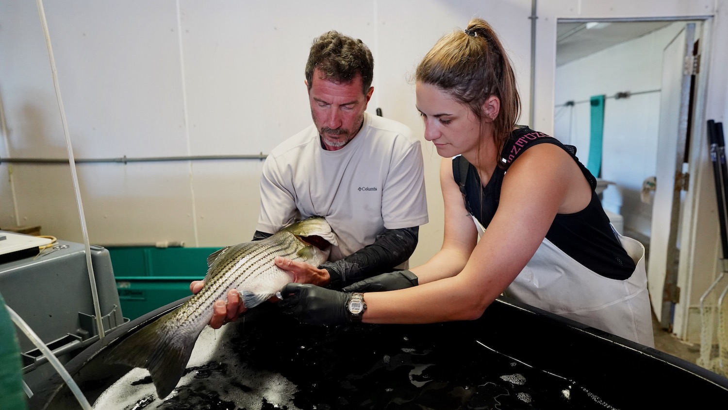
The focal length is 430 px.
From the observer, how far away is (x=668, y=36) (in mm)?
3658

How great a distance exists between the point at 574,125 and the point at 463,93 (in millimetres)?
5320

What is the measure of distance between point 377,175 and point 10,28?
3.03 meters

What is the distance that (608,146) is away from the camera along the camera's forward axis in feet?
16.4

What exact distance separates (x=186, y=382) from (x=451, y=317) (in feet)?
2.54

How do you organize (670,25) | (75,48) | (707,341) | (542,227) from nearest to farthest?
1. (542,227)
2. (707,341)
3. (75,48)
4. (670,25)

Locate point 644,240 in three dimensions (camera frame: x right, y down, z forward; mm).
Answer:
(2800, 356, 4273)

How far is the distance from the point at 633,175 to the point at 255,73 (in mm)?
3923

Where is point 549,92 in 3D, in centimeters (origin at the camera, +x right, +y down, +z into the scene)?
(119, -73, 275)

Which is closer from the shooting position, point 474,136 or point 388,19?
point 474,136

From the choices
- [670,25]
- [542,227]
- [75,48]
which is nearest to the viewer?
[542,227]

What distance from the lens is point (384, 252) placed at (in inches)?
67.3

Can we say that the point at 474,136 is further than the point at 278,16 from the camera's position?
No

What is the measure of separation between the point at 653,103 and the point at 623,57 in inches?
29.5

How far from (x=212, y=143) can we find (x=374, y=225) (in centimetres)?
164

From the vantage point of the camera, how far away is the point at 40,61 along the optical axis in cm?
305

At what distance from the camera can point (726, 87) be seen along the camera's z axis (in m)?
2.66

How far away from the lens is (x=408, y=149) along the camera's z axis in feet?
6.02

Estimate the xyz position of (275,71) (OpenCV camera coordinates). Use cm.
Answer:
(-59, -89, 285)

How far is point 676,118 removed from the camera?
2.92 meters

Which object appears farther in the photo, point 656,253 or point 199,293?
point 656,253

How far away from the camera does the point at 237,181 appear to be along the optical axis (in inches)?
119

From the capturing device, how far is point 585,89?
5.32 metres
